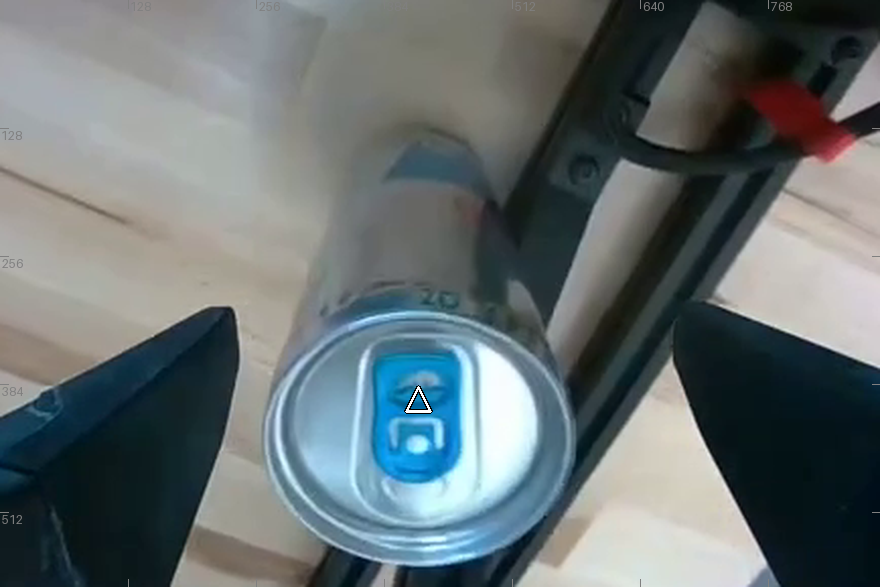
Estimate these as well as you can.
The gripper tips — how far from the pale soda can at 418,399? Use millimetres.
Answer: 13mm.
